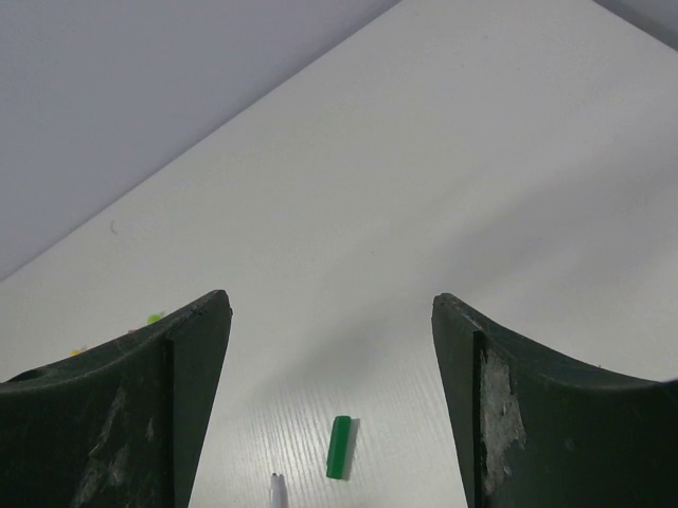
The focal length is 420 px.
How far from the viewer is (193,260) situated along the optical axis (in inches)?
18.72

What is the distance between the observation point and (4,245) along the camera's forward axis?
2.070ft

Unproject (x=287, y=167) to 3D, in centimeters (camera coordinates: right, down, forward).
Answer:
(-6.8, -9.5, 47.4)

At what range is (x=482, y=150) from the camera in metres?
0.361

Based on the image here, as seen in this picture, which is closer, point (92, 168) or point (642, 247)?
point (642, 247)

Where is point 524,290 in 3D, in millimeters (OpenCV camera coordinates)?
(124, 28, 290)

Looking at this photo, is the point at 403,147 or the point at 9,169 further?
the point at 9,169

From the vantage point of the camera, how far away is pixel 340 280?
0.367 meters

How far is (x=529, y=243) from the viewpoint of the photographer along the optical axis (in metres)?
0.304

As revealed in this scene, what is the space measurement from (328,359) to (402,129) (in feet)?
0.773

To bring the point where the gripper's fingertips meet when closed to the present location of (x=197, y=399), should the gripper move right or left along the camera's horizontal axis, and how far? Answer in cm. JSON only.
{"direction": "left", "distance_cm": 3.9}

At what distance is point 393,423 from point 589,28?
1.243ft

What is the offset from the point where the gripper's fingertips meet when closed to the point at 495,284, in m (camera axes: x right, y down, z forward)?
(0.111, 0.007, 0.152)

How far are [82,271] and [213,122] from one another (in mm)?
278

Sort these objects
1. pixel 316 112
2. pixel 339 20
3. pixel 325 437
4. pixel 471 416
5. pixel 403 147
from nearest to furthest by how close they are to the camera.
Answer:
pixel 471 416, pixel 325 437, pixel 403 147, pixel 316 112, pixel 339 20

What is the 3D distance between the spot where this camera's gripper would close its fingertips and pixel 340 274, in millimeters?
221

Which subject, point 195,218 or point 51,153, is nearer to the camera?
point 195,218

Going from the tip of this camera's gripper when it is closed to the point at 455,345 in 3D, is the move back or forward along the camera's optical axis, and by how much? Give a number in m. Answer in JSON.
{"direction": "back", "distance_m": 0.030}

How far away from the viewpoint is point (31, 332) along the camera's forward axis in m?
0.565

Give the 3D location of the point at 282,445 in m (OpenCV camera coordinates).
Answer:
(-0.050, 0.150, 0.320)

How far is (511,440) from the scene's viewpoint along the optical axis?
81 millimetres

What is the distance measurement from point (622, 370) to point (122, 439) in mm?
265

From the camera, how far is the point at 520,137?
34.9cm

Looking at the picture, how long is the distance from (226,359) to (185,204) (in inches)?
9.39

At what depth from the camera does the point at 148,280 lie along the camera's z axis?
1.627ft

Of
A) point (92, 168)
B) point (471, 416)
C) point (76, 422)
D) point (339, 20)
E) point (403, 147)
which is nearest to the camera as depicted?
point (76, 422)

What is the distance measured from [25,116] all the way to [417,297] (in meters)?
0.522
